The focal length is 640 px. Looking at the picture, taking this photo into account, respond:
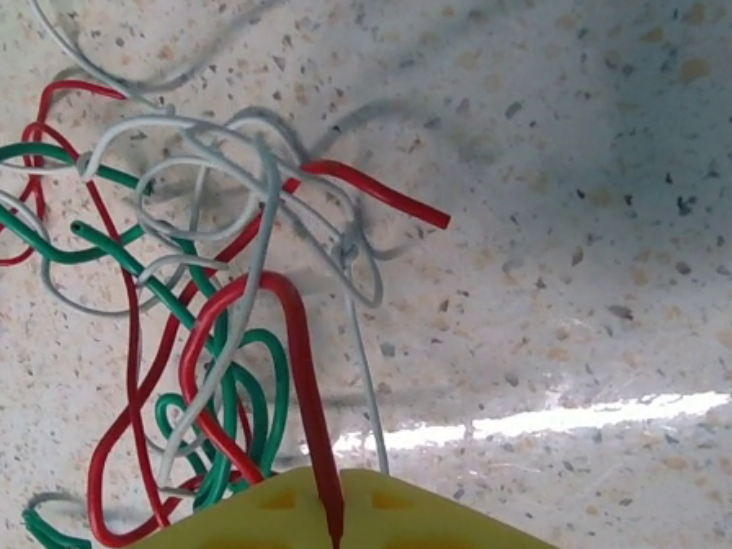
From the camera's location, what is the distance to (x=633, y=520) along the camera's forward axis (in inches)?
5.42

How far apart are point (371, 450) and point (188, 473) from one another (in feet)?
0.20

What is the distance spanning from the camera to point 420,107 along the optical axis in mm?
127

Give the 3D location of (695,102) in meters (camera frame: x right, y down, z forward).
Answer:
(0.055, -0.029, 0.110)

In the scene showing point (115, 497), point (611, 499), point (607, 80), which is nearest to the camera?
point (607, 80)

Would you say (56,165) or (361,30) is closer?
(361,30)

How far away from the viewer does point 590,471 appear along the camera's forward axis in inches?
5.42

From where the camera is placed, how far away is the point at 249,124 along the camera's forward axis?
143 mm

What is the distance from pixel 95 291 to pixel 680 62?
0.15 metres

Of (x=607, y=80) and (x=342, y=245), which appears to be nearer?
(x=607, y=80)

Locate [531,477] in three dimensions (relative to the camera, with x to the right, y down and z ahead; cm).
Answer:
(3.6, 4.5, 14.3)

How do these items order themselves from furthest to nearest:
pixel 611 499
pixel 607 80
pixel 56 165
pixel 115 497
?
1. pixel 115 497
2. pixel 56 165
3. pixel 611 499
4. pixel 607 80

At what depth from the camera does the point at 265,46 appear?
0.445ft

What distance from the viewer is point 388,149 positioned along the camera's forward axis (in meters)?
0.13

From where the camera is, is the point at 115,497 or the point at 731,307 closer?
the point at 731,307

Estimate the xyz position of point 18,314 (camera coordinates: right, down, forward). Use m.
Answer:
(-0.110, 0.013, 0.195)

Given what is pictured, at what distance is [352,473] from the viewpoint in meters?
0.09

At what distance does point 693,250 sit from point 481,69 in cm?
5.0

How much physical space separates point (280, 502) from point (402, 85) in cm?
8.3

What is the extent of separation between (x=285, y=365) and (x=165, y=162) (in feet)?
0.19

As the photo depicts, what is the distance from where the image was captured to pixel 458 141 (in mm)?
127

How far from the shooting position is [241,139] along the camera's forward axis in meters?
0.14

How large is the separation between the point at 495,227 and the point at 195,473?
109 millimetres
